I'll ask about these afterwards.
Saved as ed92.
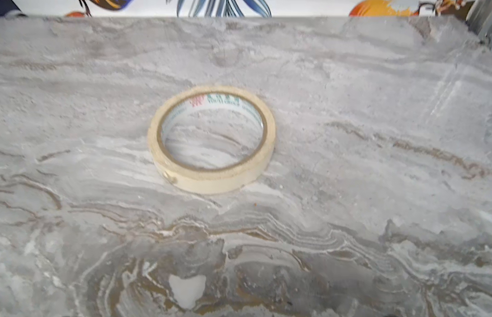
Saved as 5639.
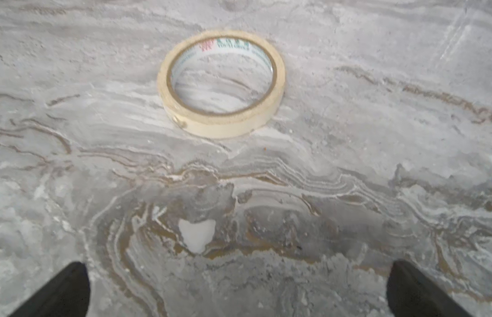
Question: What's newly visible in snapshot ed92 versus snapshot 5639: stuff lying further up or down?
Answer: up

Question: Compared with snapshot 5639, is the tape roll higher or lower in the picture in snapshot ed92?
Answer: lower

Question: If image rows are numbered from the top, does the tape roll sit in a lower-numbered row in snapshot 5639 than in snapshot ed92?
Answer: yes

